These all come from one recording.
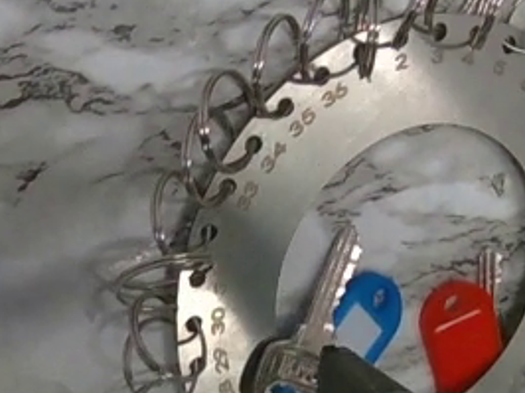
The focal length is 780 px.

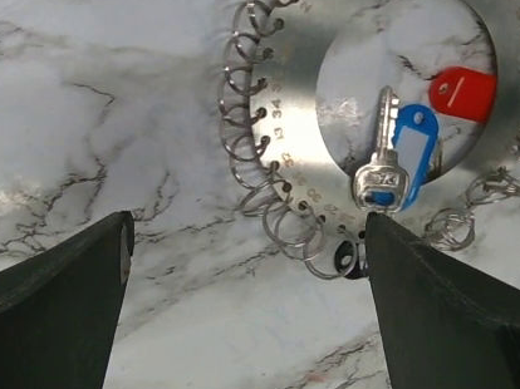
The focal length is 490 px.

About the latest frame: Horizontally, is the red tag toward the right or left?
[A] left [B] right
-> B
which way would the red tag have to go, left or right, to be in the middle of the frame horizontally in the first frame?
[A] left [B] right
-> A
